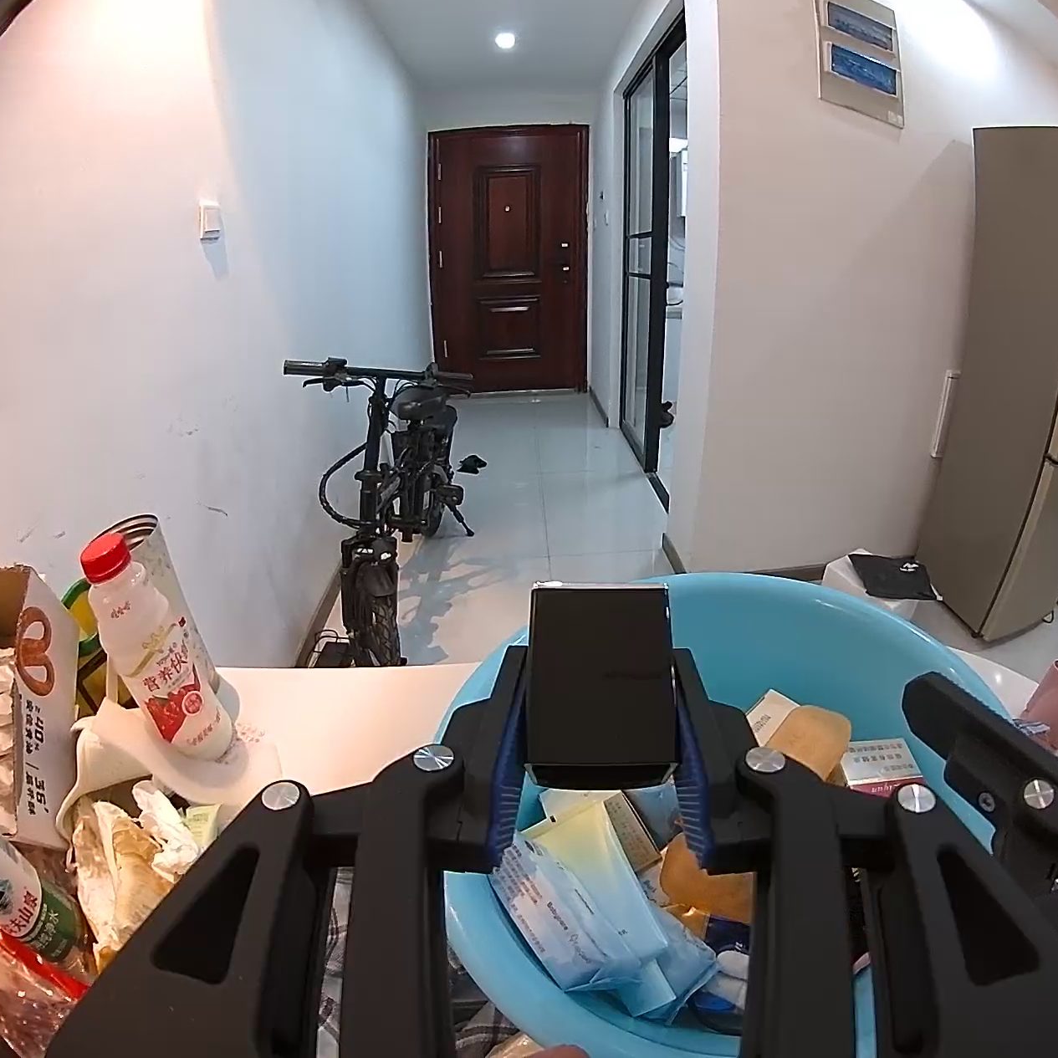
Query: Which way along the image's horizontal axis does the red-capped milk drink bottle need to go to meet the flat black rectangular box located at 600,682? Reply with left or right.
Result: right
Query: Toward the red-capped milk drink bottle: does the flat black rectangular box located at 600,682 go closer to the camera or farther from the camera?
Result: farther
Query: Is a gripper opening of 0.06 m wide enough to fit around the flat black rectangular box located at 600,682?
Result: yes
